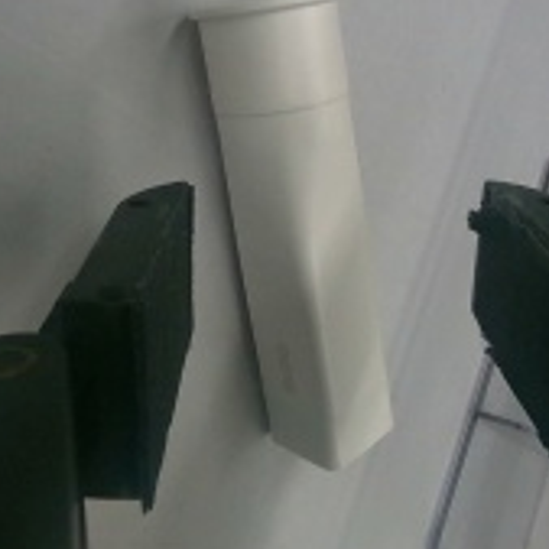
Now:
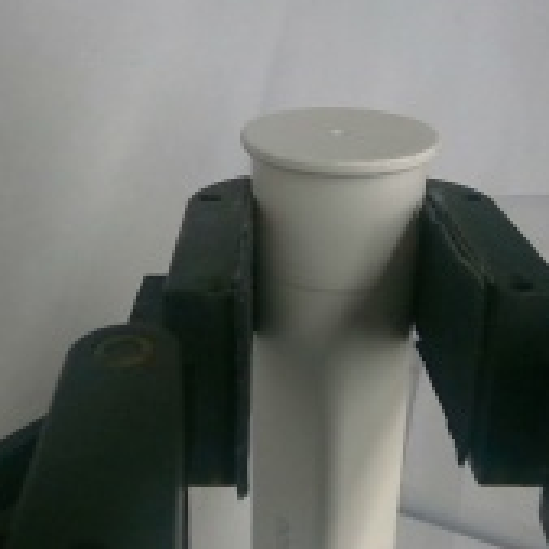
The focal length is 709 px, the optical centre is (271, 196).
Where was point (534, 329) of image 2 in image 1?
on the gripper
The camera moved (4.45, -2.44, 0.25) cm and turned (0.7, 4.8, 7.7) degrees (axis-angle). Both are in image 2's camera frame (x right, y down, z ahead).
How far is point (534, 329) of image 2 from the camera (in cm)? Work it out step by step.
In image 1: it moves with the camera, so can't triangulate
Estimated depth: about 7.3 cm
